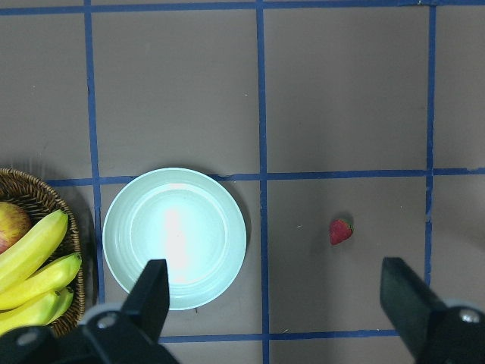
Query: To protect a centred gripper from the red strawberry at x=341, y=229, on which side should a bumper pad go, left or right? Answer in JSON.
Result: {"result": "right"}
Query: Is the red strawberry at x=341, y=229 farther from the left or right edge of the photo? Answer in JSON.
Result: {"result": "left"}
